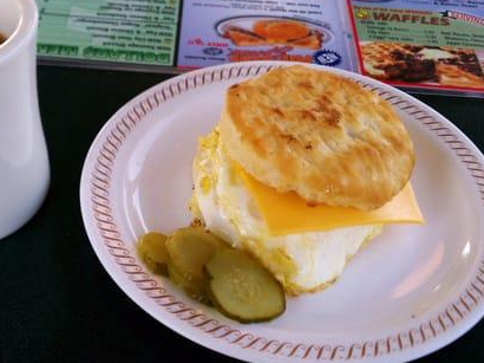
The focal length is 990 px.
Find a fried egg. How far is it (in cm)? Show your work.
Location: (254, 232)
Opposite edges: (195, 175), (339, 274)
Apparent span = sqrt((339 - 195)^2 + (274 - 175)^2) = 175 px
True span: about 7.7 cm
Distance = focal length * true span / apparent span = 990 * 7.7 / 175 = 43.6 cm
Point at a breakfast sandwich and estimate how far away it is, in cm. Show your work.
Location: (303, 174)
Opposite edges: (190, 202), (412, 146)
Apparent span = sqrt((412 - 190)^2 + (202 - 146)^2) = 229 px
True span: about 9.9 cm
Distance = focal length * true span / apparent span = 990 * 9.9 / 229 = 42.8 cm
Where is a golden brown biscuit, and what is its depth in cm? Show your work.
Location: (318, 136)
Opposite edges: (226, 103), (410, 172)
Apparent span = sqrt((410 - 226)^2 + (172 - 103)^2) = 197 px
True span: about 8.5 cm
Distance = focal length * true span / apparent span = 990 * 8.5 / 197 = 42.7 cm
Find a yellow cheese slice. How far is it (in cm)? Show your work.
Location: (325, 215)
Opposite edges: (256, 203), (422, 215)
Apparent span = sqrt((422 - 256)^2 + (215 - 203)^2) = 166 px
True span: about 7.1 cm
Distance = focal length * true span / apparent span = 990 * 7.1 / 166 = 42.3 cm
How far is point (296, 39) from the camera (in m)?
0.591
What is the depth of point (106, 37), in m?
0.584
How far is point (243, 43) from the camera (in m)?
0.586
